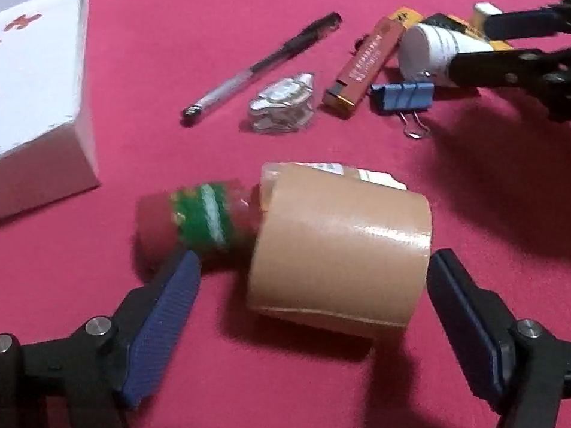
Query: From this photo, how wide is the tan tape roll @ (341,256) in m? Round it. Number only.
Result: 0.04
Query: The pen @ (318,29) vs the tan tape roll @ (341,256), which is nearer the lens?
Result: tan tape roll
